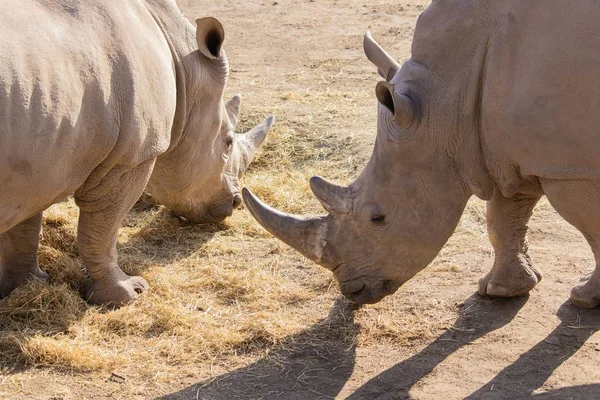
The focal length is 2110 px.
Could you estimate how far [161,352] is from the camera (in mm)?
11750

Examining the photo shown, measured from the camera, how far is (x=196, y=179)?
14.7 metres

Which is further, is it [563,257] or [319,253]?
[563,257]

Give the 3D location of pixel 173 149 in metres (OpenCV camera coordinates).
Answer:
(-0.84, -0.33, 13.96)

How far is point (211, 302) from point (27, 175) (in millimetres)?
2605

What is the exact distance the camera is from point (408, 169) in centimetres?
1095

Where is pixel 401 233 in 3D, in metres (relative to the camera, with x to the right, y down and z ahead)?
(0.53, 0.18, 11.12)

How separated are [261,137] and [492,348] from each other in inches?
208

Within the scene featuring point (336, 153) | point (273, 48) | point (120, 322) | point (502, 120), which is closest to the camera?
point (502, 120)

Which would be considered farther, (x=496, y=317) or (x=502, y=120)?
(x=496, y=317)

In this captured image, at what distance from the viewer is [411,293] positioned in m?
13.2

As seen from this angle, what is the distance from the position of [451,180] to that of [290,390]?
137cm

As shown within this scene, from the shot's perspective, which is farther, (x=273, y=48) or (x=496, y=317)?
(x=273, y=48)

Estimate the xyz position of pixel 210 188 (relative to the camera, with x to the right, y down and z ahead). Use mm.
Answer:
(-645, -83, 15250)

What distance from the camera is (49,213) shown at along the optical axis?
49.6 ft

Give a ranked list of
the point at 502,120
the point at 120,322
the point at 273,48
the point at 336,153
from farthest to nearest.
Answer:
1. the point at 273,48
2. the point at 336,153
3. the point at 120,322
4. the point at 502,120

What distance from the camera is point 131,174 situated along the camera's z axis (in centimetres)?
1252

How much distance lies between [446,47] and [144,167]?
8.71 ft

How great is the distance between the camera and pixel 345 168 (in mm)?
17969

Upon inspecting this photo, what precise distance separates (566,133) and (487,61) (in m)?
0.71

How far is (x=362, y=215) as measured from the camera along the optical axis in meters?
11.2

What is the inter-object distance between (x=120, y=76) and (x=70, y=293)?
171cm

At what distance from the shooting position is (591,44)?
964 centimetres
